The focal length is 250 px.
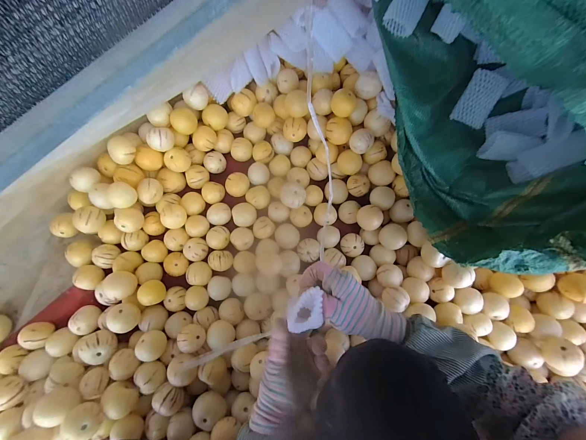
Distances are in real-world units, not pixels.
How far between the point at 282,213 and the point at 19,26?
1.381 feet

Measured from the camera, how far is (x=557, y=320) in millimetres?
487

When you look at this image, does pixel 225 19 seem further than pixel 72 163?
No

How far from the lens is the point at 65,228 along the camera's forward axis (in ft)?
1.721

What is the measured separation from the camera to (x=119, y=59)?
29.4cm

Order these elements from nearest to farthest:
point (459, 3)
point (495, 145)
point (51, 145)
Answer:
1. point (459, 3)
2. point (51, 145)
3. point (495, 145)

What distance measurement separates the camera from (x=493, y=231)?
1.498ft

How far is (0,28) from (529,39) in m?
0.447

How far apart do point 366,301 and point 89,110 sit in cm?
40.8

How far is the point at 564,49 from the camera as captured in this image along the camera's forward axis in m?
0.201

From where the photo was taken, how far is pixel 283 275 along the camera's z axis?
50.2 cm

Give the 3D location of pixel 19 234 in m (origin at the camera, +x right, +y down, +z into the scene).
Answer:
(-0.559, 0.029, 0.521)

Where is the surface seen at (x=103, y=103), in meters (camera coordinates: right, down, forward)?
(-0.233, -0.143, 0.313)

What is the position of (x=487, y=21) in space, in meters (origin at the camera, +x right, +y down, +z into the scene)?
(0.169, -0.172, 0.220)

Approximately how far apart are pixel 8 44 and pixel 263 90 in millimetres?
378

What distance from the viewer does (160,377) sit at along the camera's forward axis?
17.47 inches

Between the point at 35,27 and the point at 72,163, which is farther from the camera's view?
the point at 72,163

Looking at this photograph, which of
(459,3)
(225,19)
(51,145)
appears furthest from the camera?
(225,19)

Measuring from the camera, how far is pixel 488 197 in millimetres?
434

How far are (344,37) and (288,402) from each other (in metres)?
0.598

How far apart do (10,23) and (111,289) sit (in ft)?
1.278

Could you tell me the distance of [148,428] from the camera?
0.435 meters
